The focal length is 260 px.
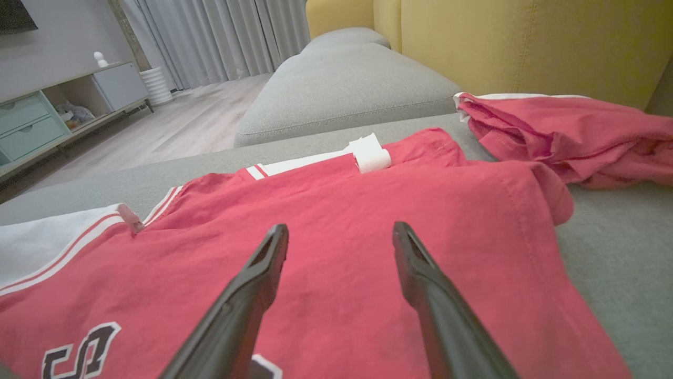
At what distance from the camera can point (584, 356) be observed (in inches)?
3.64

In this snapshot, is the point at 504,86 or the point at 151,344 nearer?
the point at 151,344

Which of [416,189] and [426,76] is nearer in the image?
[416,189]

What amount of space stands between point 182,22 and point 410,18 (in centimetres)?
323.8

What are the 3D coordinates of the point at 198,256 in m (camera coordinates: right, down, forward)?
(-0.081, 0.027, 0.151)

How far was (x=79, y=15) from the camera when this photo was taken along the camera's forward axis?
217.3 centimetres

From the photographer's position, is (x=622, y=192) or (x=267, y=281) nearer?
(x=267, y=281)

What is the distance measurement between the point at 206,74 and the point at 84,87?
159.9cm

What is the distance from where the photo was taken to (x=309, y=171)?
0.208 m

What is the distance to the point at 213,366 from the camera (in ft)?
0.184

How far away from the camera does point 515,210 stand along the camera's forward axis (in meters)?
0.122

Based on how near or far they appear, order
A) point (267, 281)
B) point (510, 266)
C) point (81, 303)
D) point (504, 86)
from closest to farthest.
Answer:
point (267, 281) → point (510, 266) → point (81, 303) → point (504, 86)

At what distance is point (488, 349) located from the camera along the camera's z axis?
58 millimetres

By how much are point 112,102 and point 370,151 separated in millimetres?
2895

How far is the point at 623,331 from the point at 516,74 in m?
0.500

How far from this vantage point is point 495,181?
0.424 ft

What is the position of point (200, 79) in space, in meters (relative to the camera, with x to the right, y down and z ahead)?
(-1.816, -1.736, 3.397)

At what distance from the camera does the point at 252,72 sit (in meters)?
3.337

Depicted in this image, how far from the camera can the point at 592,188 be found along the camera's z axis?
18.8cm

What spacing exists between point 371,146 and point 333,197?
78 mm

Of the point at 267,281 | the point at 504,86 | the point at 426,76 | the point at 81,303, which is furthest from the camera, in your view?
the point at 426,76

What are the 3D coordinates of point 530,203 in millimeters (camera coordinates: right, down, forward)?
(92, -3, 122)

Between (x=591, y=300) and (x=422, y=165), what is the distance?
0.401 ft
